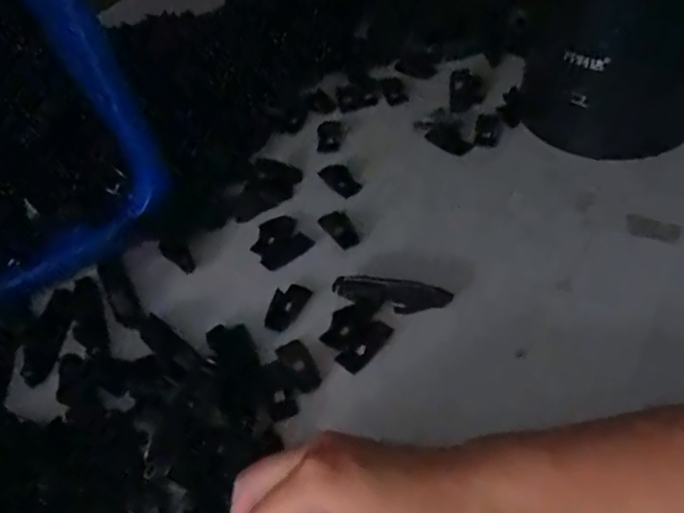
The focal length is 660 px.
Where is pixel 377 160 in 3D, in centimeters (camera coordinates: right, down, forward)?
(3.1, -8.3, 57.1)

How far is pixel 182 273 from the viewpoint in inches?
19.81

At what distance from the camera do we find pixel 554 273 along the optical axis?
1.554ft

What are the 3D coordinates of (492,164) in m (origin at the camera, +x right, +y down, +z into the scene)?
(0.125, -0.076, 0.545)

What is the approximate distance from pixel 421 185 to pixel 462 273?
10.0 cm

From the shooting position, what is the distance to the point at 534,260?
485 millimetres

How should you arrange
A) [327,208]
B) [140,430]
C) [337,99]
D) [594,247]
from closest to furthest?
[140,430]
[594,247]
[327,208]
[337,99]

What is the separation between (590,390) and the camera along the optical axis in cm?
41.7

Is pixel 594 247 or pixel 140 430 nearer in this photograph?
pixel 140 430

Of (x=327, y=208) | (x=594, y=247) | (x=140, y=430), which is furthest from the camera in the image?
(x=327, y=208)

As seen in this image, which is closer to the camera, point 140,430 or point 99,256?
point 140,430

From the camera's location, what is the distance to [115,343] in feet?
1.526

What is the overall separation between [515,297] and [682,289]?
11.7 centimetres

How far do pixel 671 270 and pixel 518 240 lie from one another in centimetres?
10.8

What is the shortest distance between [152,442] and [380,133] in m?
0.332

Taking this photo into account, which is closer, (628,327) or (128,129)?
(628,327)

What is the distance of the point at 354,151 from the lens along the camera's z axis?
584 millimetres

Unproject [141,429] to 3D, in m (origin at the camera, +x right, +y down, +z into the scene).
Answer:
(-0.126, 0.109, 0.413)

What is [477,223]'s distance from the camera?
507 millimetres

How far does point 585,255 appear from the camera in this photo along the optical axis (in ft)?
1.581

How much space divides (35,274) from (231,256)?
150 millimetres

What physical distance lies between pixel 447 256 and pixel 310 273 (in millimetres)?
103

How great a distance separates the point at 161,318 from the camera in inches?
18.77
